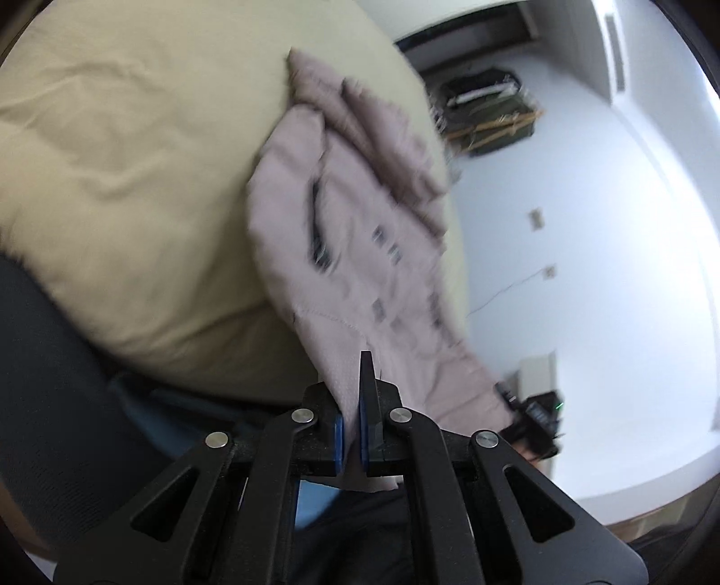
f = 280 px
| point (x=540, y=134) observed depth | 1.9 meters |
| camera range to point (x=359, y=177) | 0.4 meters |
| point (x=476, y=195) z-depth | 2.2 meters |
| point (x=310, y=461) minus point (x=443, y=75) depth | -2.3 meters |
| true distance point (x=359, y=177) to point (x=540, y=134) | 2.7 meters |
